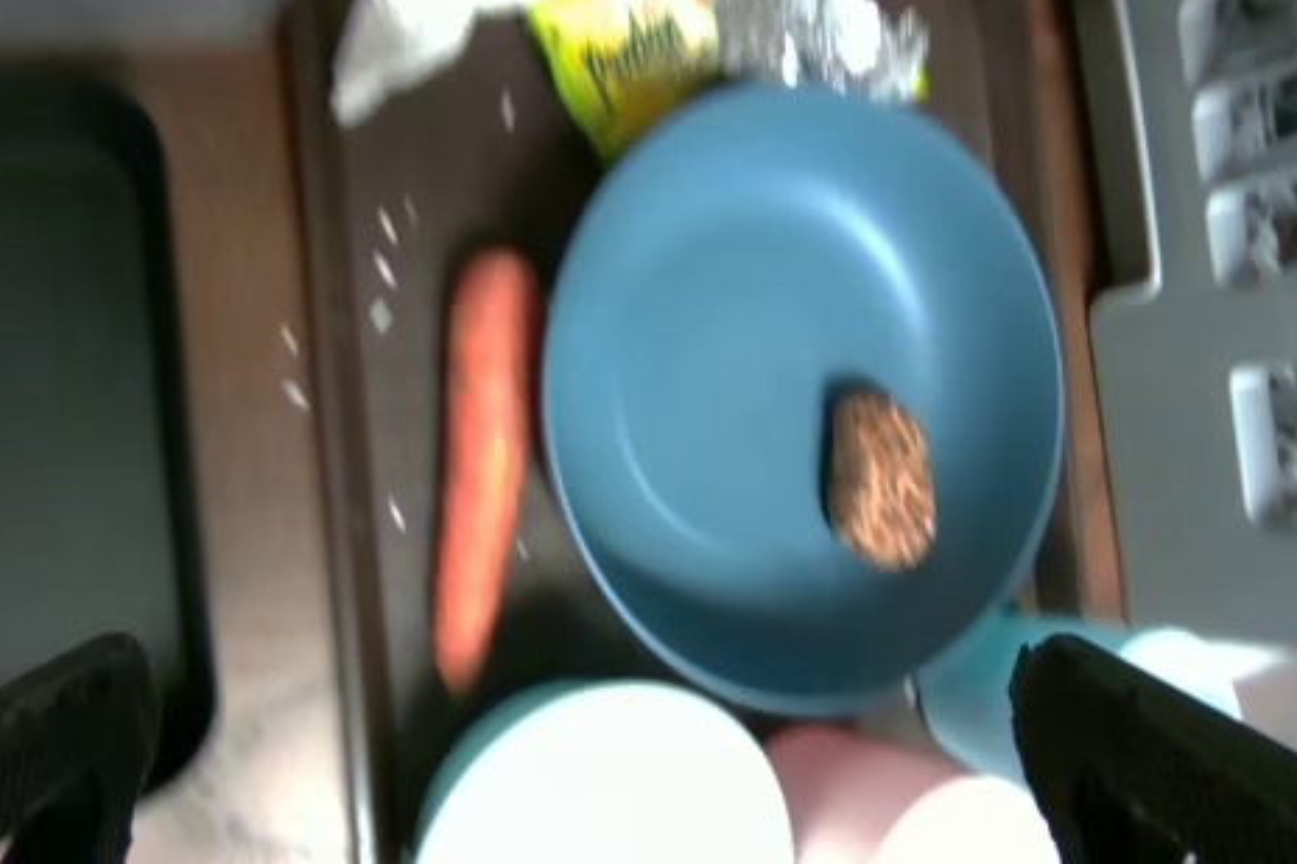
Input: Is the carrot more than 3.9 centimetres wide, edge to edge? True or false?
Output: False
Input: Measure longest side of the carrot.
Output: About 14.0 centimetres
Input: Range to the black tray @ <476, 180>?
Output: About 30.4 centimetres
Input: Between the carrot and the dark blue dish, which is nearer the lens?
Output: The carrot
